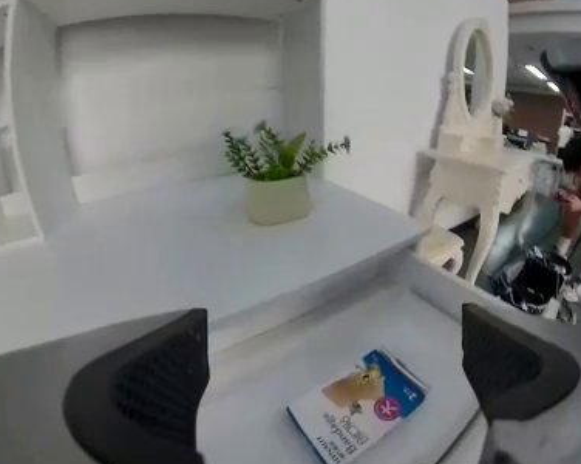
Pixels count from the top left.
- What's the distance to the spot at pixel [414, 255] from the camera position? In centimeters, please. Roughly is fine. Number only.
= 38
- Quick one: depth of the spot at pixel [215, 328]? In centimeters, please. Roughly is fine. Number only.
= 25
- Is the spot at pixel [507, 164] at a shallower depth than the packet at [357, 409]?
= no
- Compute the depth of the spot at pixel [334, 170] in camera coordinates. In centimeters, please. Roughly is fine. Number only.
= 92
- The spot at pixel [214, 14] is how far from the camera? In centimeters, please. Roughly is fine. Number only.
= 52
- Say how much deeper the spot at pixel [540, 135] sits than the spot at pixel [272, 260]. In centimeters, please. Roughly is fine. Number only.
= 332
